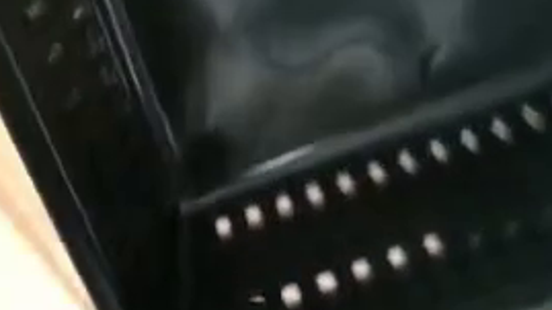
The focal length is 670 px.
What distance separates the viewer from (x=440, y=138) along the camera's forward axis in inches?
8.54

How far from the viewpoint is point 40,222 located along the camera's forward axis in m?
0.201

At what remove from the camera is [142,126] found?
19.0 cm

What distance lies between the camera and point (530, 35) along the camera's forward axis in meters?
0.218

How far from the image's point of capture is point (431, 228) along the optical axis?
20.2cm

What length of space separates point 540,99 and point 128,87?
0.414 ft

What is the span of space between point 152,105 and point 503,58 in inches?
4.25

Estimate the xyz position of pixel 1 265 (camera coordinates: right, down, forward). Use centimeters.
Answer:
(-9.0, 3.6, 20.3)

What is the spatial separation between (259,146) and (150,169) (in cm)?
3.7

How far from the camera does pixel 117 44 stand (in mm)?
184

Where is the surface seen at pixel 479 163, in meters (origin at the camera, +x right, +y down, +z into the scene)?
(0.059, 0.003, 0.212)

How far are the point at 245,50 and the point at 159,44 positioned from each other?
25mm

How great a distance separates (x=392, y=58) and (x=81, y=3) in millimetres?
94

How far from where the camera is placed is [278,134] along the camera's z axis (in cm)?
21.0

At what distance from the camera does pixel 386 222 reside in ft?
0.668

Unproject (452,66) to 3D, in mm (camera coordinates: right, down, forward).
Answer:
(52, -26, 216)

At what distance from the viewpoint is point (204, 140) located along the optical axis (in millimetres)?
204
